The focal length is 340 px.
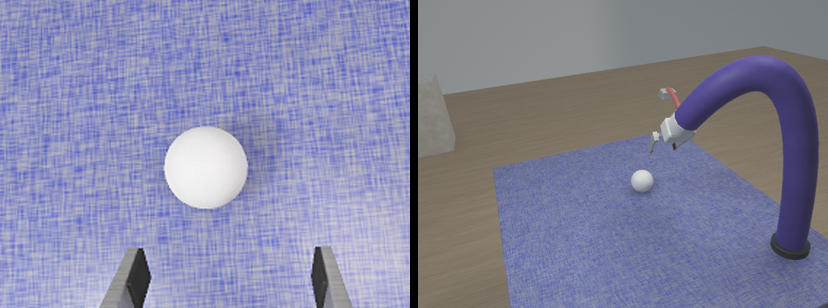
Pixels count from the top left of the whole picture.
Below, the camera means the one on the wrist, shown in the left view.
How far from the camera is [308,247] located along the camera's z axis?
0.967 feet

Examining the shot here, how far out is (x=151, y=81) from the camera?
1.205 ft

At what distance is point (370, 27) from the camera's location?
0.328 m

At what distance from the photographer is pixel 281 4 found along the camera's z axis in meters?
0.354

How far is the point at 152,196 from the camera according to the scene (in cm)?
33.9

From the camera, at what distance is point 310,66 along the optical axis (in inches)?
13.11

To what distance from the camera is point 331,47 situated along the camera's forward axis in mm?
332

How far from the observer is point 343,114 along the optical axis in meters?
0.315
